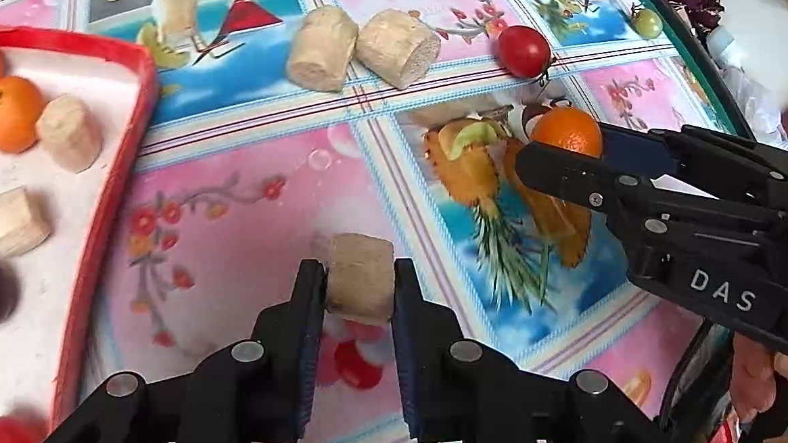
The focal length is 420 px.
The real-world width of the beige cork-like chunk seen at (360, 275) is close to 0.7 inches.
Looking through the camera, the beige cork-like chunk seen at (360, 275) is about 4.3 inches away.
